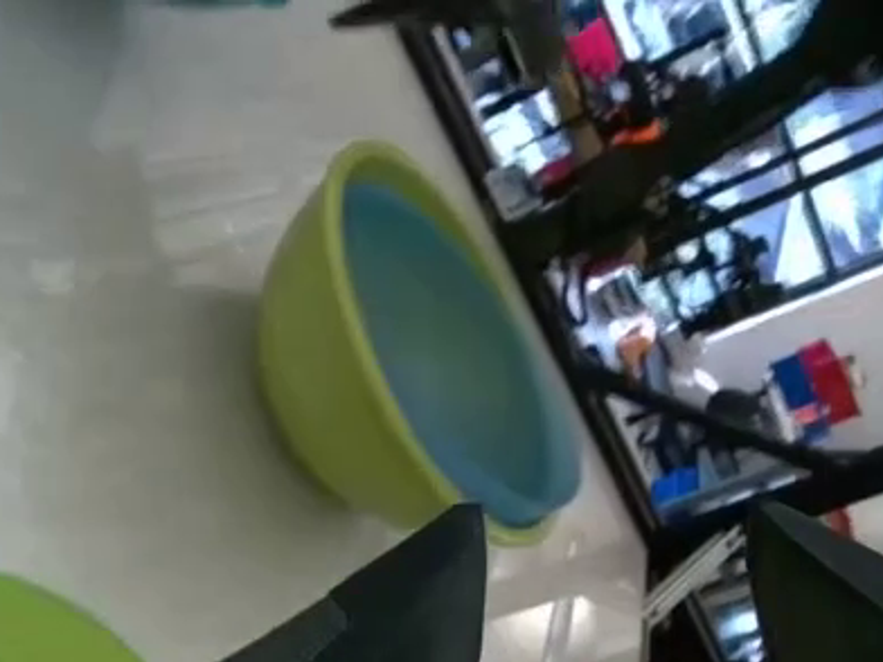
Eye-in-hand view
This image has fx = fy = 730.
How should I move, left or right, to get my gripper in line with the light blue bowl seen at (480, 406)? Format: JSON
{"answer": "left"}

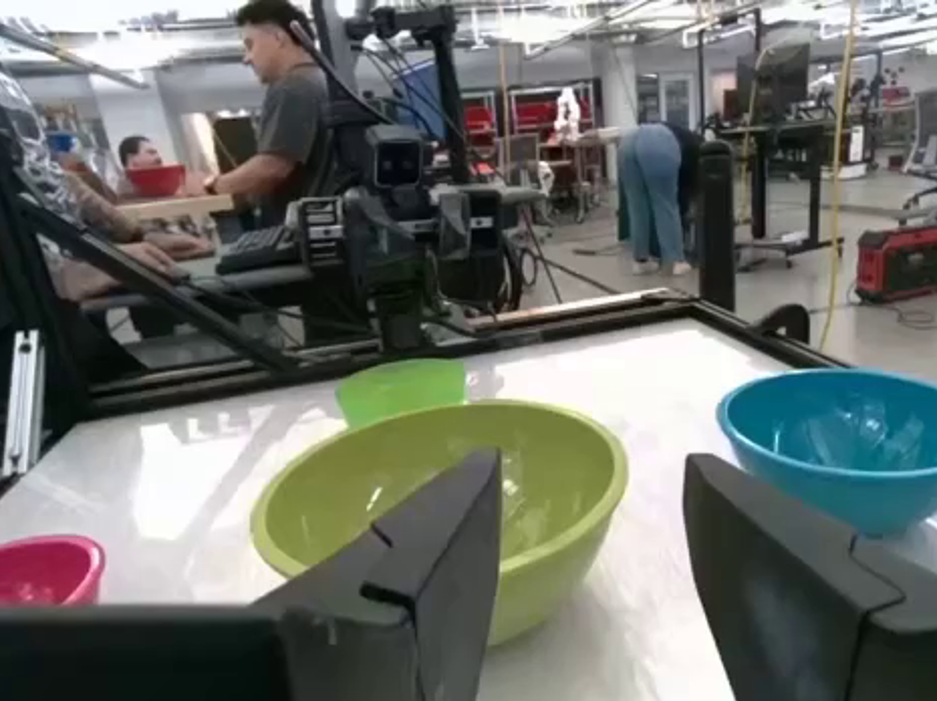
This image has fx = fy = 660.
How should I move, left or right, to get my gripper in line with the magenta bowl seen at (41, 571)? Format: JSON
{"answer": "left"}

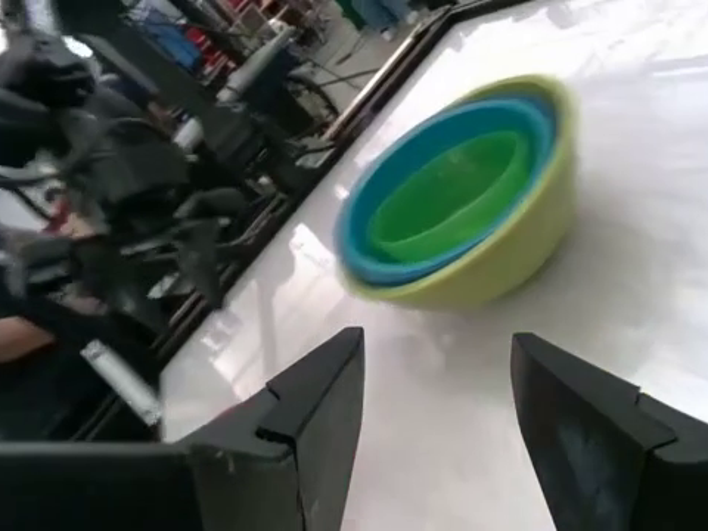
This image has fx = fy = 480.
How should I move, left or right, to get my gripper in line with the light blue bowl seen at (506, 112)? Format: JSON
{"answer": "right"}

